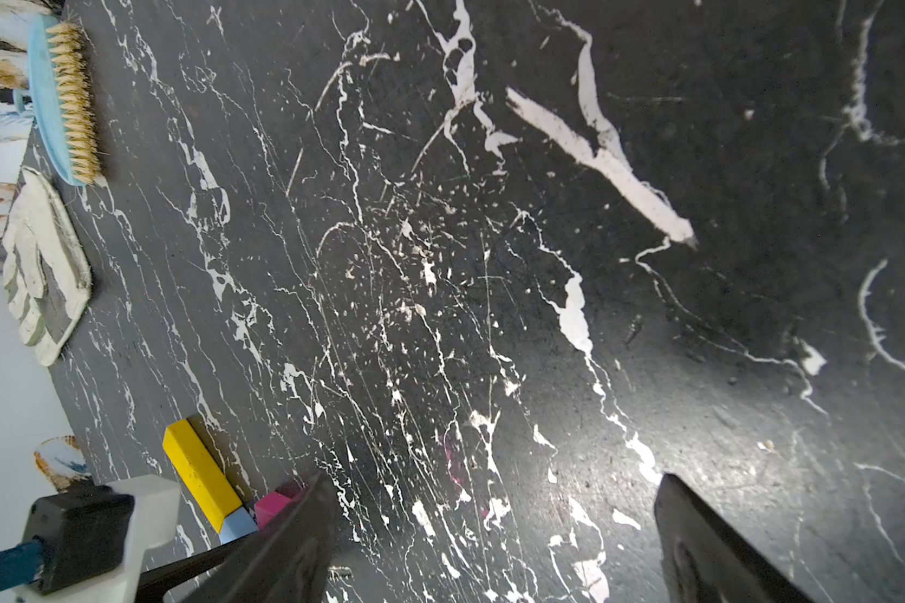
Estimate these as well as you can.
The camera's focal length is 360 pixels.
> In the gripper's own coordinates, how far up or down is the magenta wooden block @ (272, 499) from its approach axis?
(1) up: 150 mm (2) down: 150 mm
(2)
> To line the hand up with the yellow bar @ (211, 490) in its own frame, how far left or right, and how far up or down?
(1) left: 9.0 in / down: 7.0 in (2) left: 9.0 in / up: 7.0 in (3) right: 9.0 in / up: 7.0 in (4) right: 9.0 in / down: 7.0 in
(1)
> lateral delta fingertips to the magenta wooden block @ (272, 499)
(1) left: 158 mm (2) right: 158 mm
(1)
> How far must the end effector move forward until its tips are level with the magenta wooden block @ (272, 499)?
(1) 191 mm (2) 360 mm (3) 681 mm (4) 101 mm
(4)
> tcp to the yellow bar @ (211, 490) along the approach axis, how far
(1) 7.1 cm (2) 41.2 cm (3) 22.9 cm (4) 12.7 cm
(4)
